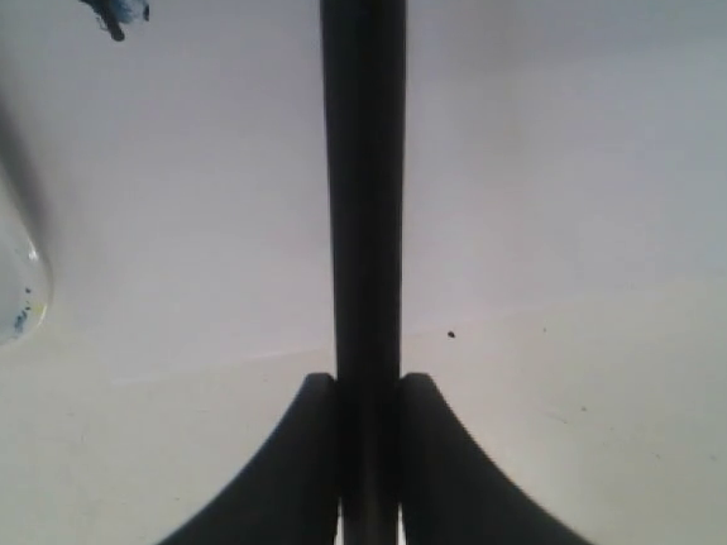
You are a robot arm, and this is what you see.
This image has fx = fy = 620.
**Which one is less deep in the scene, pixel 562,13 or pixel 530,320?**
pixel 562,13

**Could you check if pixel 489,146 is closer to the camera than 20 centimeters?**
yes

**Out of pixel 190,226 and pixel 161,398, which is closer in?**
pixel 190,226

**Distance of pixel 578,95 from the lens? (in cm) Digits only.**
12.5

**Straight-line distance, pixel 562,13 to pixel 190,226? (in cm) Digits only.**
9.5

